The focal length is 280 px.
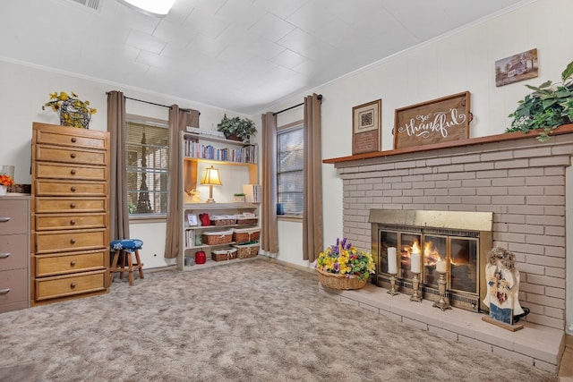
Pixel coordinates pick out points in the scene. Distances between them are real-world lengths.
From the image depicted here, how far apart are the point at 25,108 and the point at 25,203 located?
1308 mm

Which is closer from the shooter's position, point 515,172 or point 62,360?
point 62,360

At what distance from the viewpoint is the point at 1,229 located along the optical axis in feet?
8.25

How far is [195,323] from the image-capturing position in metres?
2.25

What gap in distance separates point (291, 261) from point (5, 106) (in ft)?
12.9

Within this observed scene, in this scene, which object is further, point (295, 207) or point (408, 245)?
point (295, 207)

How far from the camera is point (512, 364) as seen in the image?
165 cm

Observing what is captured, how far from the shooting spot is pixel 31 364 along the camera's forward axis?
1.69 metres

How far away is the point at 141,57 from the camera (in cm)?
302

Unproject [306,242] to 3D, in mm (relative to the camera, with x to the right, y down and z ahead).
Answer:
(275, 708, 3762)

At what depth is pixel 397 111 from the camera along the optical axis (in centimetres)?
290

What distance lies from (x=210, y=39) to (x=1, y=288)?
3.00 m

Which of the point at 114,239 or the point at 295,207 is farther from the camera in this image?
the point at 295,207

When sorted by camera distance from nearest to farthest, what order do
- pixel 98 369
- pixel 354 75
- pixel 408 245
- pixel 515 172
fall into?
1. pixel 98 369
2. pixel 515 172
3. pixel 408 245
4. pixel 354 75

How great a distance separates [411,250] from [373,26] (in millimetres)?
2099

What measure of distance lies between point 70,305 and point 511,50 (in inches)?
178

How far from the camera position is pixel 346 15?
2312 millimetres

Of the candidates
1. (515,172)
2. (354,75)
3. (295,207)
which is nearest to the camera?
(515,172)

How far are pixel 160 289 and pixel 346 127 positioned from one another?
9.57ft

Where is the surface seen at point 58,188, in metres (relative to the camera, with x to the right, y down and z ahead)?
(-2.30, -0.03, 2.79)

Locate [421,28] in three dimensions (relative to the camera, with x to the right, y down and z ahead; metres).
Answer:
(1.22, -1.47, 2.49)

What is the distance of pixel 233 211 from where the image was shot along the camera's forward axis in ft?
15.8

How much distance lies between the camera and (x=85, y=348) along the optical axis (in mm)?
1873
